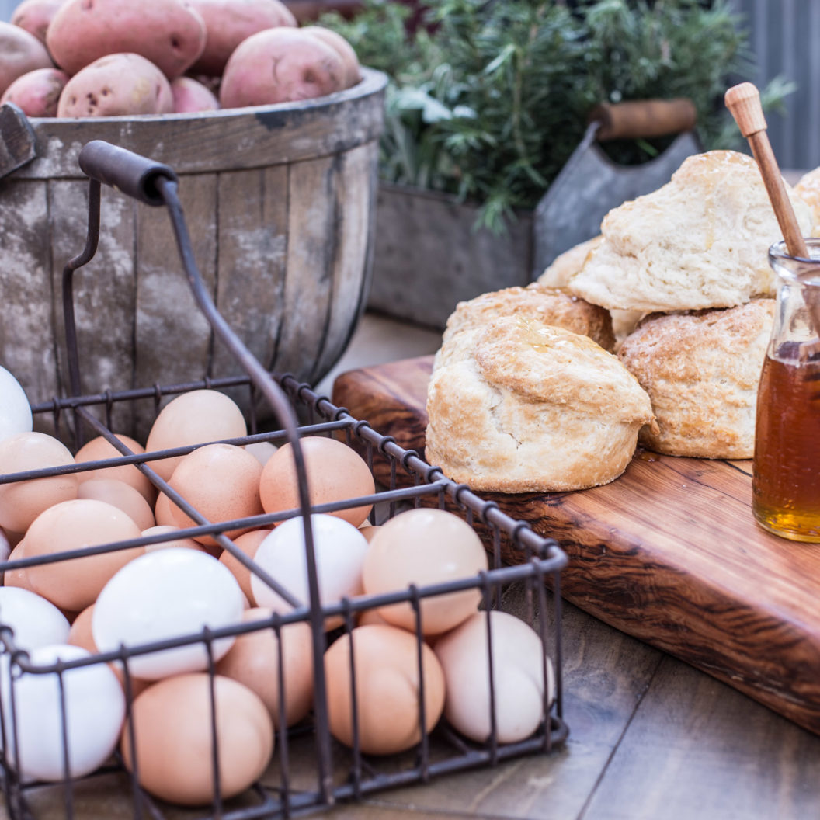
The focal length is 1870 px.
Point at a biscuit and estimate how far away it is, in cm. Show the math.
Position in the image: (689, 240)
Edge pixels: (575, 292), (790, 192)
Span in the image = √((790 - 575)² + (292 - 192)²) = 237 px
Actual span ≈ 10.3 cm
Depth = focal length · actual span / span in the image = 1870 · 10.3 / 237 = 81.3 cm
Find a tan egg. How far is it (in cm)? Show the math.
Position in the image: (190, 738)
Edge pixels: (121, 745), (273, 730)
Span in the image = √((273 - 121)² + (745 - 730)²) = 153 px
Actual span ≈ 5.1 cm
Depth = focal length · actual span / span in the image = 1870 · 5.1 / 153 = 62.3 cm
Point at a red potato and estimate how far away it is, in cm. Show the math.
Position in the image: (281, 70)
Edge pixels: (220, 84), (343, 60)
Span in the image = √((343 - 220)² + (84 - 60)²) = 125 px
Actual span ≈ 6.1 cm
Depth = focal length · actual span / span in the image = 1870 · 6.1 / 125 = 91.3 cm
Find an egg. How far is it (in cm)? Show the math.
Position in the image: (168, 610)
Edge pixels: (93, 634), (239, 587)
Span in the image = √((239 - 93)² + (634 - 587)²) = 153 px
Actual span ≈ 5.2 cm
Depth = focal length · actual span / span in the image = 1870 · 5.2 / 153 = 63.6 cm
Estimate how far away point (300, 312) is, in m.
0.936
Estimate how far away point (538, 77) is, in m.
1.102
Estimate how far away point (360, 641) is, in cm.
64.4
